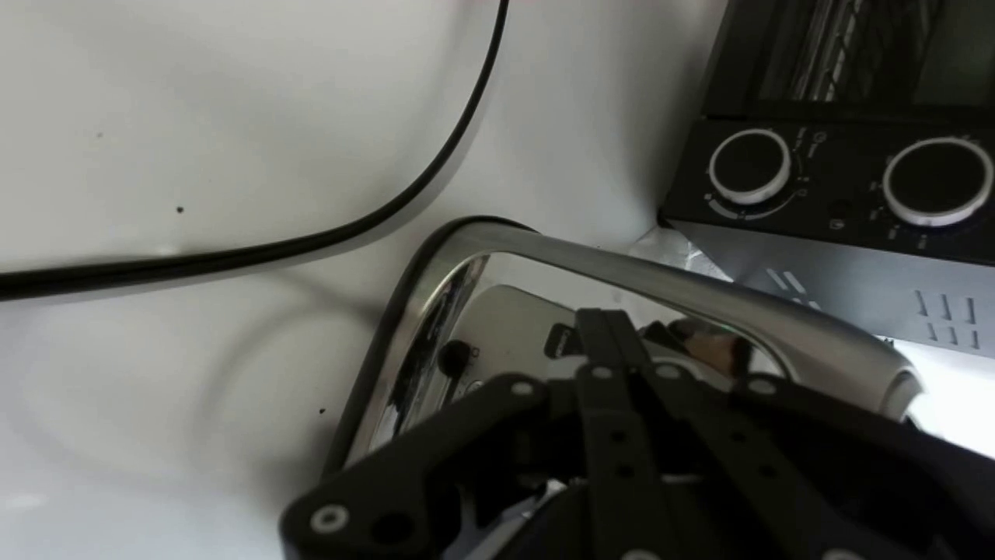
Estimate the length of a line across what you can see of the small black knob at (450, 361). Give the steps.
Physical size: about 1.3 cm
Opposite edges: (444, 374), (462, 341)
Size in pixels = sqrt((462 - 444)^2 + (374 - 341)^2) = 38 px
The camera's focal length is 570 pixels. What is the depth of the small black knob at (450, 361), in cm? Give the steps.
Distance from the camera = focal length * physical size / size in pixels = 570 * 1.3 / 38 = 19.5 cm
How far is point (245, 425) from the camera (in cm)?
21.2
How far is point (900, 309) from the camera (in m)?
0.371
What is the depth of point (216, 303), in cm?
19.7
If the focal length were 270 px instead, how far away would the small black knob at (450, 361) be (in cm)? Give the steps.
Distance from the camera = focal length * physical size / size in pixels = 270 * 1.3 / 38 = 9.2 cm
